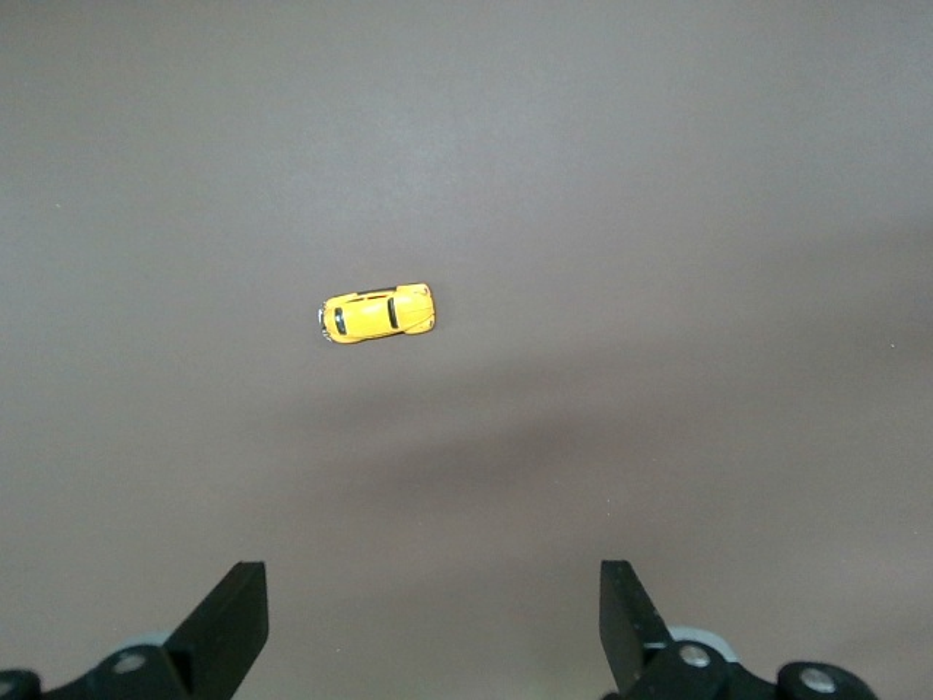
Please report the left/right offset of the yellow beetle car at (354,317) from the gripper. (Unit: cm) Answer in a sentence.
For the fingers to line up with the yellow beetle car at (354,317), the hand should shift 9.8 centimetres to the left.
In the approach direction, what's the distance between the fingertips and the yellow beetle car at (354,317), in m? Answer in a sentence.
Ignoring sideways offset, the yellow beetle car at (354,317) is ahead of the fingertips along the approach axis by 0.368 metres.
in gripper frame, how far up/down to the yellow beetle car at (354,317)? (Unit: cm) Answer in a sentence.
The gripper's vertical error to the yellow beetle car at (354,317), expressed in its own frame, is 6.7 centimetres up.
